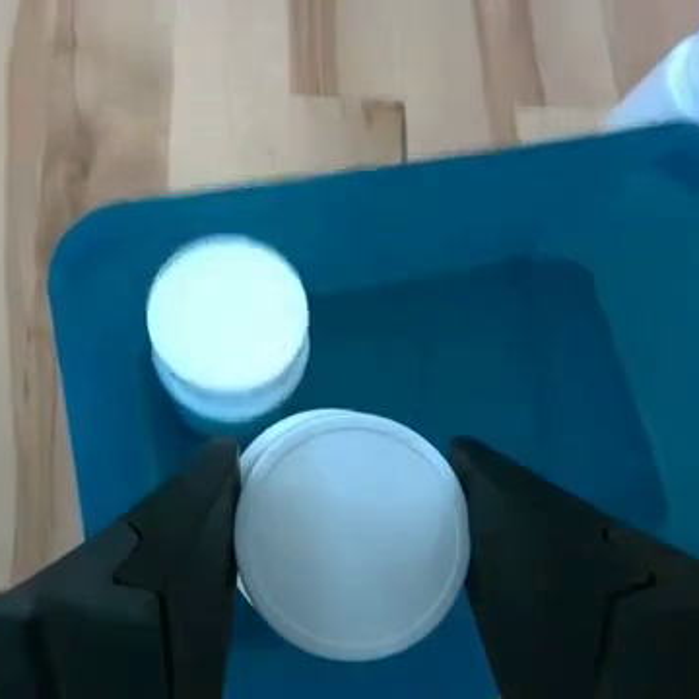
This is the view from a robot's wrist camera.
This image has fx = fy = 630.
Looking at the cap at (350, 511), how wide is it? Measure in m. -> 0.033 m.
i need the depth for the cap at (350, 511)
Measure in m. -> 0.090 m.
